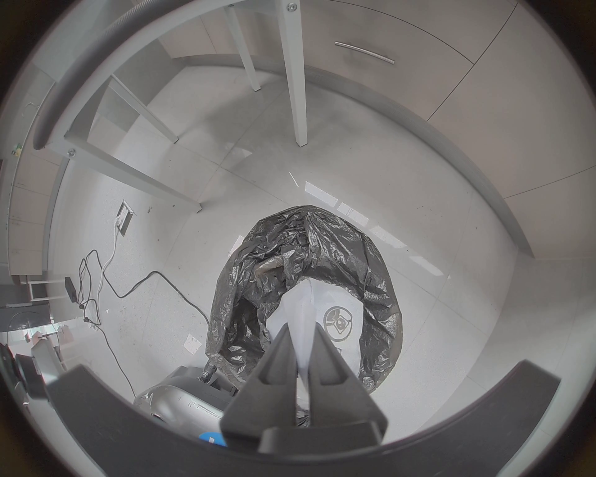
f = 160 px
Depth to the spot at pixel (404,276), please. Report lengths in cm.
approx. 39.9 centimeters
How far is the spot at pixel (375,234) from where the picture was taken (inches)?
approx. 16.2 inches
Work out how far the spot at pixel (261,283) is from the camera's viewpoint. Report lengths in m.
approx. 0.164 meters
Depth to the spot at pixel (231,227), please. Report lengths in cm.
approx. 42.9 centimeters
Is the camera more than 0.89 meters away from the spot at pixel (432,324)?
no
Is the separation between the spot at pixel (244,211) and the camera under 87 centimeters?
yes
